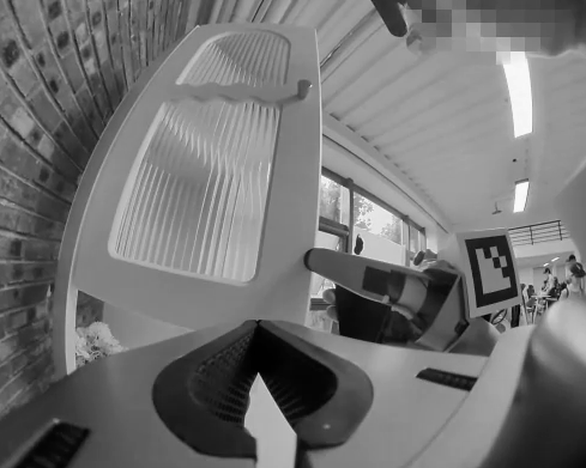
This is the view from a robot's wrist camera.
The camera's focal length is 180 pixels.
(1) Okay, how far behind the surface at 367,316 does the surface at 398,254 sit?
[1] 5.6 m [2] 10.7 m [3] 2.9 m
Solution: 3
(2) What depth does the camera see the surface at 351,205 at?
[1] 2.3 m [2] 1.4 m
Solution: 1
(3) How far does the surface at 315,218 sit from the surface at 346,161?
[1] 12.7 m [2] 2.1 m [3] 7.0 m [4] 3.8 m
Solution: 2
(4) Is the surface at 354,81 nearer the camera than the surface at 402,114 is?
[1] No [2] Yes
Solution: 2
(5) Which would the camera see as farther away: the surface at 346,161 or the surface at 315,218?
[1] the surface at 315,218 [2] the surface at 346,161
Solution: 2
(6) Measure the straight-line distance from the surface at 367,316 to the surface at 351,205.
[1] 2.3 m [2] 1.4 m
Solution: 1
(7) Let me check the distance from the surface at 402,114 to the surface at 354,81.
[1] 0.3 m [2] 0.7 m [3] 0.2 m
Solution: 2
